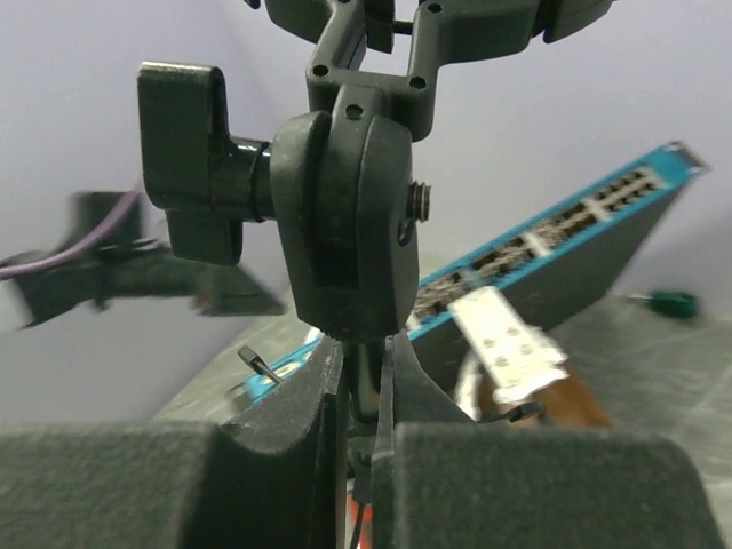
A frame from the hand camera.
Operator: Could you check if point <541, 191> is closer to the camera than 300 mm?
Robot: nope
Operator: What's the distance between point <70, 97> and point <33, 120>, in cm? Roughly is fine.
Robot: It comes to 6 cm.
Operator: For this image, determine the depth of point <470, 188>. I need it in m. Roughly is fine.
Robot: 0.78 m, roughly.
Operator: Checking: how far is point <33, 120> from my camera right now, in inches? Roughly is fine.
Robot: I'd estimate 28 in.
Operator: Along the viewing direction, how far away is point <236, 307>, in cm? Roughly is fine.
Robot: It's about 55 cm away.
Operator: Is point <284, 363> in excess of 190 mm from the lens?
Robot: yep
